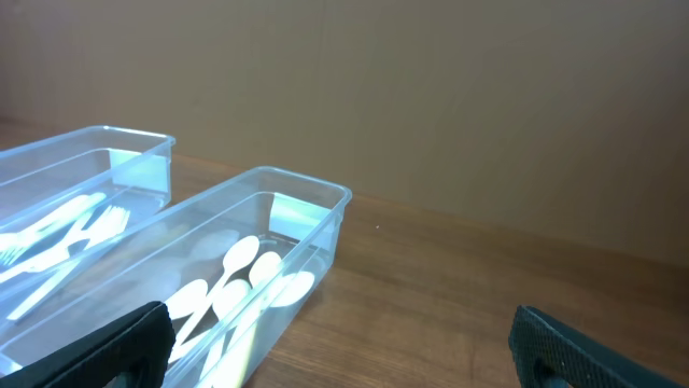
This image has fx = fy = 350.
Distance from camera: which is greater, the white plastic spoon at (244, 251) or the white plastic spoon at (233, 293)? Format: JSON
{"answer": "white plastic spoon at (244, 251)"}
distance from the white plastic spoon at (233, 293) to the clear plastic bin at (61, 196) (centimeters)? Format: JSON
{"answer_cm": 28}
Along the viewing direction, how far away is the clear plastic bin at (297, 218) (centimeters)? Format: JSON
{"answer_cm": 45}
